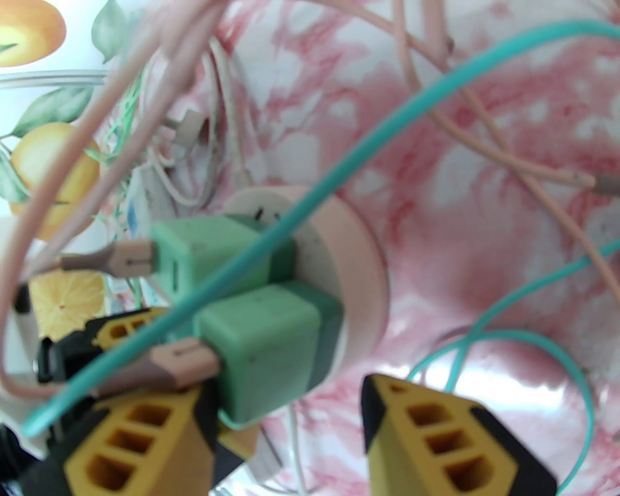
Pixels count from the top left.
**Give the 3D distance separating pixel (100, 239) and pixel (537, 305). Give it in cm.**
around 78.1 centimeters

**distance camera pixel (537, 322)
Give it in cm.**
around 8.2 centimeters

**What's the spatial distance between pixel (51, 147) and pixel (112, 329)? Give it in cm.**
around 67.8 centimeters

